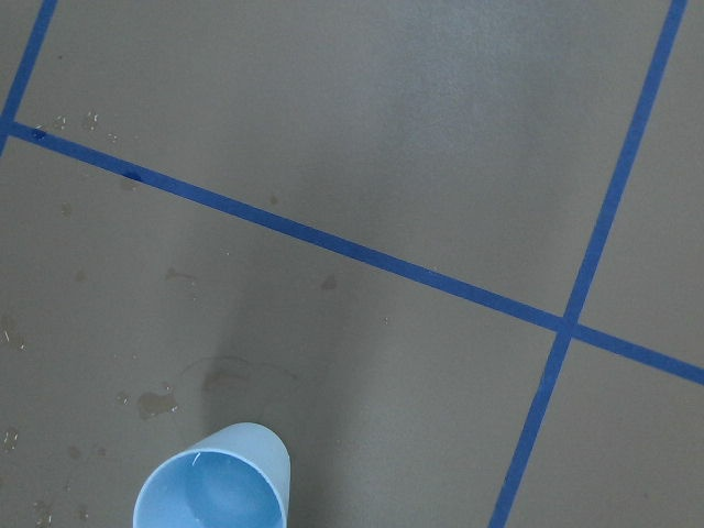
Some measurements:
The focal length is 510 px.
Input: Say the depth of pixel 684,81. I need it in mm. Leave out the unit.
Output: 326
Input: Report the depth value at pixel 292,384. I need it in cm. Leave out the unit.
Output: 33.4
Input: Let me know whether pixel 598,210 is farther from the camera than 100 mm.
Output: Yes
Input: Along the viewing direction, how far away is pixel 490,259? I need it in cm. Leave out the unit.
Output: 33.0
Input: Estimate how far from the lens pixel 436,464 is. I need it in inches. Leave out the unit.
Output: 13.0
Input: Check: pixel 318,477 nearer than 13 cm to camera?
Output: No
